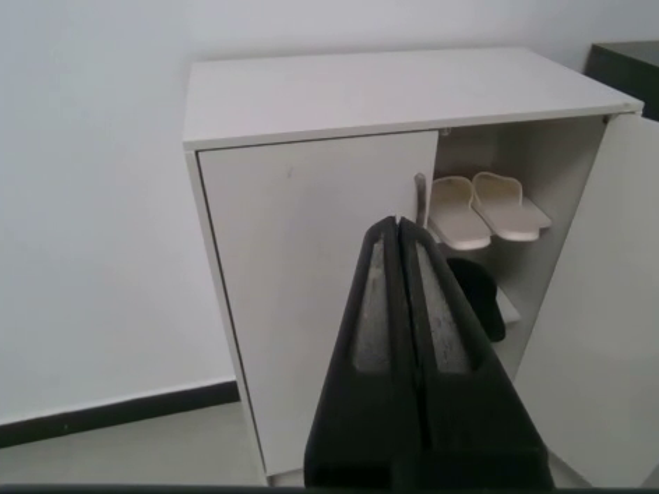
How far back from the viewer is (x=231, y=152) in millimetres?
397

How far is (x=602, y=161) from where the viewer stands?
0.513 meters

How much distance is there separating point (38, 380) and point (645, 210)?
1001 millimetres

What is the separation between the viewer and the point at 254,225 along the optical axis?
1.459ft

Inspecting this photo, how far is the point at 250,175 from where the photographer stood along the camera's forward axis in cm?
41.3

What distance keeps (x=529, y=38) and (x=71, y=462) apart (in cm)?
110.7

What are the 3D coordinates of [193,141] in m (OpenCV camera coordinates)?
(-0.111, -0.086, 0.384)

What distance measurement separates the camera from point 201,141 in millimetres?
386

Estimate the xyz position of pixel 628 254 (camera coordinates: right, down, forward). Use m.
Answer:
(0.367, 0.009, 0.537)

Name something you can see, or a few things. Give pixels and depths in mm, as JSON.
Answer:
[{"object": "cabinet", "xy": [390, 92], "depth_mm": 479}]

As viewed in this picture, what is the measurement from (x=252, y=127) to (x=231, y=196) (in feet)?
0.209

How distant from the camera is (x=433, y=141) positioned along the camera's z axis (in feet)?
1.437

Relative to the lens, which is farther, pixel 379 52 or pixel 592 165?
pixel 379 52

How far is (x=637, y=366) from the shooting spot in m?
0.586

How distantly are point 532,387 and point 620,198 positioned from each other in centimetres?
37.2

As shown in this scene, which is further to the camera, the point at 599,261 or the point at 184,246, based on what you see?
the point at 184,246

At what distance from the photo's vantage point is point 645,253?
520 mm

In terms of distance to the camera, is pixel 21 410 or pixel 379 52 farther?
pixel 21 410
